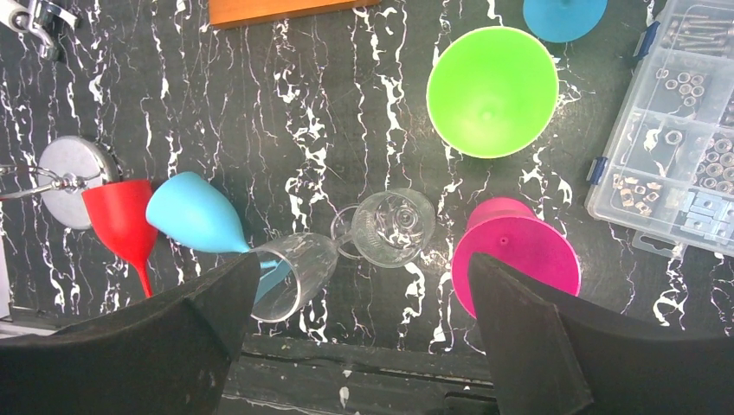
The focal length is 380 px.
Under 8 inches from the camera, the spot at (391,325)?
Nope.
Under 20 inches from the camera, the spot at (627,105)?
Yep.
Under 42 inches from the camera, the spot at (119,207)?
Yep.
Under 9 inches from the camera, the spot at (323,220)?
Nope.
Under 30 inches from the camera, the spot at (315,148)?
Yep.
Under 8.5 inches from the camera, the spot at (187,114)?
Nope.
